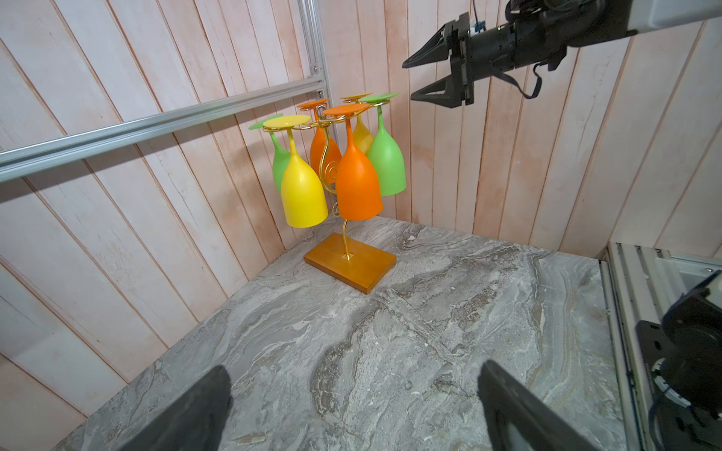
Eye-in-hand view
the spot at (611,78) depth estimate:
45.5 cm
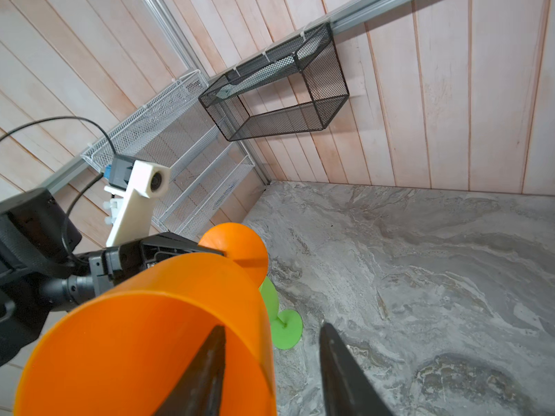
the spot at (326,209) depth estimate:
65.9 cm
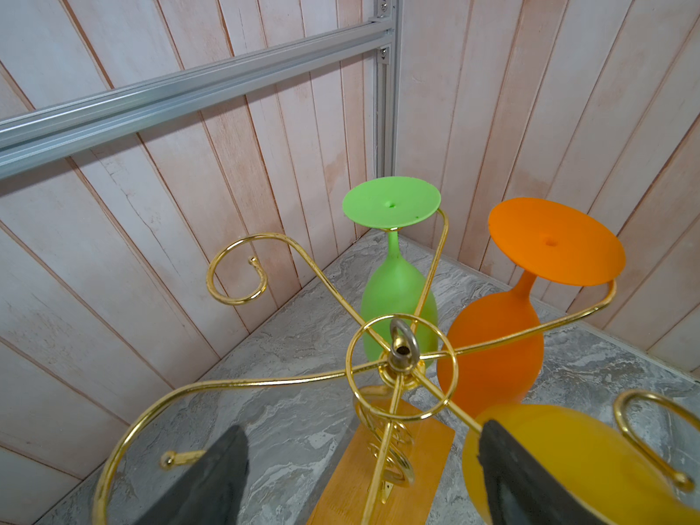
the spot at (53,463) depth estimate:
39.5 cm
